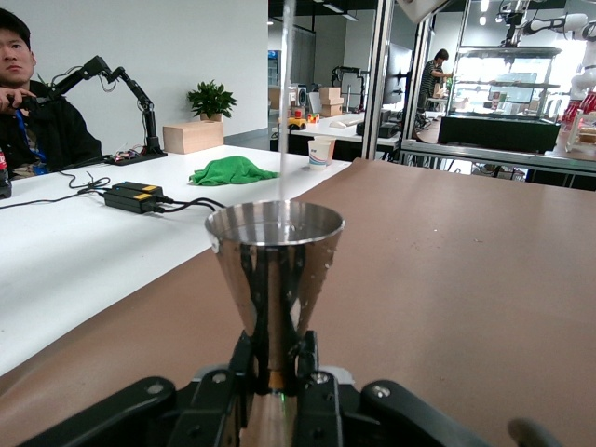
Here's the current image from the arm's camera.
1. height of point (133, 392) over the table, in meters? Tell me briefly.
It's 0.18 m up.
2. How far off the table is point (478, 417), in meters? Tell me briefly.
It's 0.00 m up.
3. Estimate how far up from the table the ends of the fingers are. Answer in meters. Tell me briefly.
The drop is 0.14 m.
